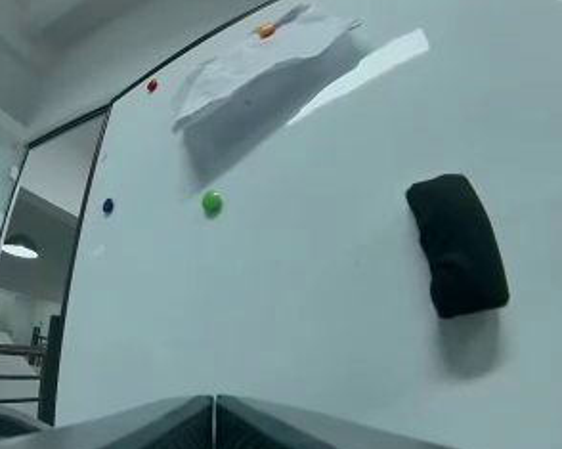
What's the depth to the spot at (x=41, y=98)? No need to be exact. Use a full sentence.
Seen from the camera, the spot at (x=41, y=98) lies at a depth of 169 cm.

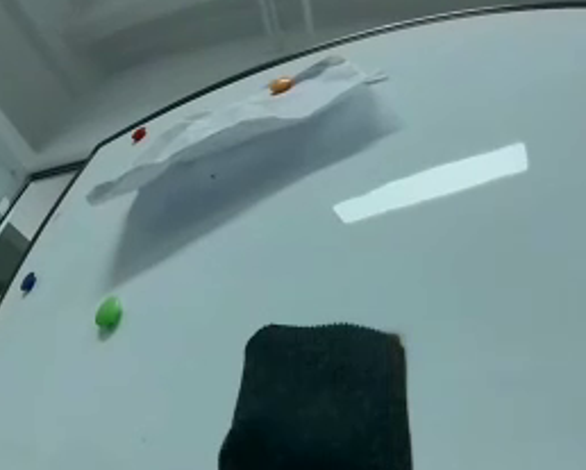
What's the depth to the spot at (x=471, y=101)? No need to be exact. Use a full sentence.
Seen from the camera, the spot at (x=471, y=101) lies at a depth of 27 cm.

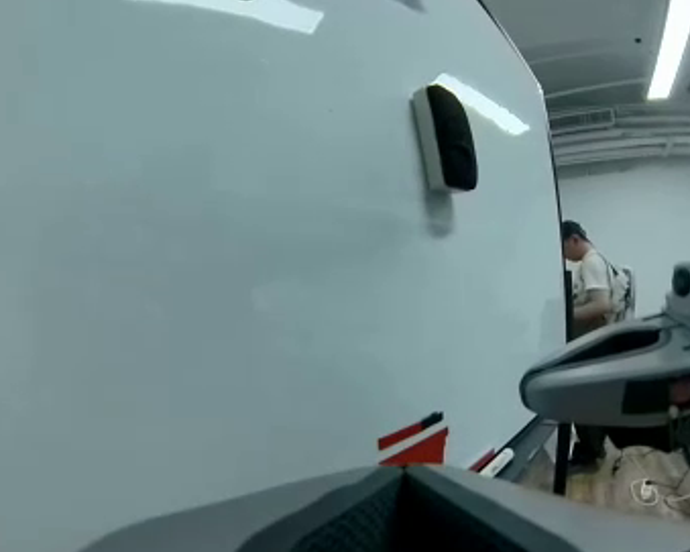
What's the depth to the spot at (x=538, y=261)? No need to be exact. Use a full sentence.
Seen from the camera, the spot at (x=538, y=261) lies at a depth of 52 cm.

